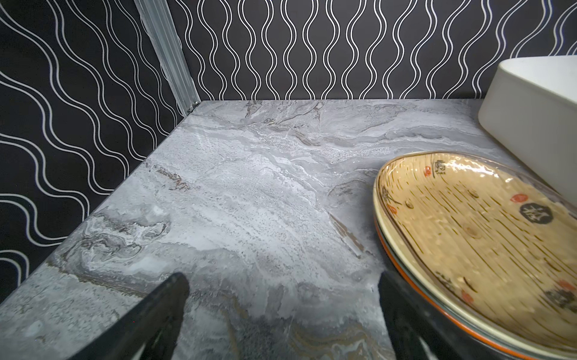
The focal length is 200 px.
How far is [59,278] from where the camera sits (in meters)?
0.184

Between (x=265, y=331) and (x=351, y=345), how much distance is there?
6.0 centimetres

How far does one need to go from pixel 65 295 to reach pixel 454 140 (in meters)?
0.468

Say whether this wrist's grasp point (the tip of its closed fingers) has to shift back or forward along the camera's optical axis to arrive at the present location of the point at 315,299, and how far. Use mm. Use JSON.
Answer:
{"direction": "forward", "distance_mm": 63}

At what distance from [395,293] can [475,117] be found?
1.242 ft

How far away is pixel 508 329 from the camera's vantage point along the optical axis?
11.5cm

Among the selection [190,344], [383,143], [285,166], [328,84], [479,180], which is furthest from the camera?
[328,84]

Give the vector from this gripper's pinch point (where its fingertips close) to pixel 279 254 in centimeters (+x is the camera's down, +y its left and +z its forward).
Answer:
(2.3, 0.3, 9.1)

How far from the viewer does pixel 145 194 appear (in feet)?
0.838

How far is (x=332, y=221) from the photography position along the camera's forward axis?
207 mm

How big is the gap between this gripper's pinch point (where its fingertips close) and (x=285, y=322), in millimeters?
77

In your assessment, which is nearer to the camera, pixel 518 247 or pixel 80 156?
pixel 518 247

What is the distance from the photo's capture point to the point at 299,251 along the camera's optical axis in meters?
0.186

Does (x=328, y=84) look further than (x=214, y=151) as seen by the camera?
Yes

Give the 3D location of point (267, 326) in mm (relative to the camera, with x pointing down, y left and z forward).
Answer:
(108, 12, 147)

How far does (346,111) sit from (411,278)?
0.961 feet

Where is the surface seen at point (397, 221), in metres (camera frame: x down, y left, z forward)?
(0.041, -0.093, 0.166)

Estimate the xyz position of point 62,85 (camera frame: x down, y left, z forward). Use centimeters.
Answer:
(-10.1, 28.8, 26.2)

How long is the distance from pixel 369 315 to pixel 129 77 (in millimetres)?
468

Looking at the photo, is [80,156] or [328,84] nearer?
[80,156]

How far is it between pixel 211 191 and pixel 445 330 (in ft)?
0.771

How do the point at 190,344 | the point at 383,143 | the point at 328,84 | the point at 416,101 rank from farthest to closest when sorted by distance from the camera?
the point at 328,84, the point at 416,101, the point at 383,143, the point at 190,344

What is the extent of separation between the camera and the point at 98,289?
175mm

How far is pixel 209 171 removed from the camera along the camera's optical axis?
0.914 ft

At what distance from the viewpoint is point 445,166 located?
0.669 ft

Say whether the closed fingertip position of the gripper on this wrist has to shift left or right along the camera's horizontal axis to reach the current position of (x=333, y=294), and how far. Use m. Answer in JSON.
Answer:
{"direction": "right", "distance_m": 0.040}

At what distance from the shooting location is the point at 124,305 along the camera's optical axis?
164mm
